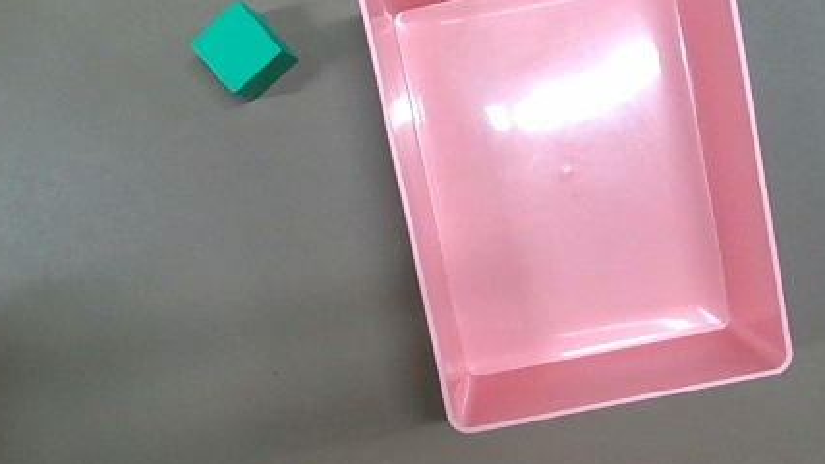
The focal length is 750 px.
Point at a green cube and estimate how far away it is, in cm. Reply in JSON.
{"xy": [242, 49], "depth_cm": 54.1}
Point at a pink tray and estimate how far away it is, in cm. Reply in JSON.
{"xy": [563, 84], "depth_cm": 58.5}
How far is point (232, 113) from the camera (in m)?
0.594
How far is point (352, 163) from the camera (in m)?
0.597
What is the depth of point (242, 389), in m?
0.622
